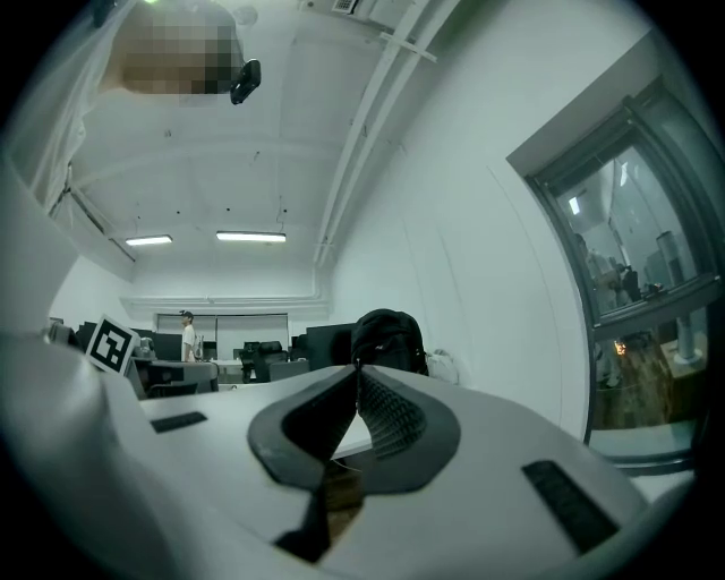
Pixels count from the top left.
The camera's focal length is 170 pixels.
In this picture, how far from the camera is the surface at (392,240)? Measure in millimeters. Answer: It's 1563 millimeters away.
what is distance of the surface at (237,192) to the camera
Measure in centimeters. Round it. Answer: Approximately 212 centimeters.
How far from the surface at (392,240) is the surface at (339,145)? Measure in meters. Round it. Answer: Approximately 1.49 meters.
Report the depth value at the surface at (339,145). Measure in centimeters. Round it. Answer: Close to 179 centimeters.
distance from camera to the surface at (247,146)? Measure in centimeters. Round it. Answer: Roughly 152 centimeters from the viewpoint.
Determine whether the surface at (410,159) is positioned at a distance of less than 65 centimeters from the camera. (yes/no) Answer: no
